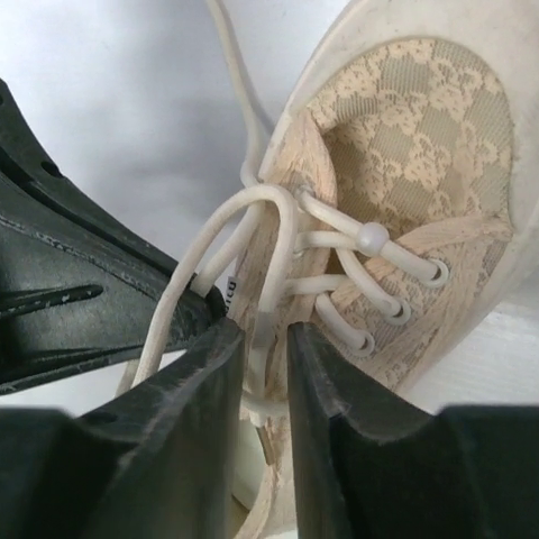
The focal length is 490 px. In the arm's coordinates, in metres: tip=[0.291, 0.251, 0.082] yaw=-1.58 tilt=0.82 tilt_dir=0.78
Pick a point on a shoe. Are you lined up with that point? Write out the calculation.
Shoe: pixel (451, 128)
Where the gripper would land if lowered vertically: (263, 326)
Offset right in the picture ~ 0.039 m
Offset up in the picture ~ 0.059 m
Picture right, in the arm's axes = (cos(yaw), sin(yaw)) = (cos(-1.58), sin(-1.58)) = (-0.009, -1.000)
Picture up, in the arm's axes = (-sin(yaw), cos(yaw)) = (1.000, -0.009)
Move = offset right * picture right + offset up * picture up = 0.039 * (-0.009, -1.000) + 0.059 * (1.000, -0.009) = (0.059, -0.040) m
Target = tip + move = (0.291, 0.251) + (0.059, -0.040) = (0.350, 0.211) m
Distance to move = sqrt(0.059**2 + (-0.040)**2) = 0.071 m
Lined up (within 0.02 m)? 0.071 >= 0.02, so no
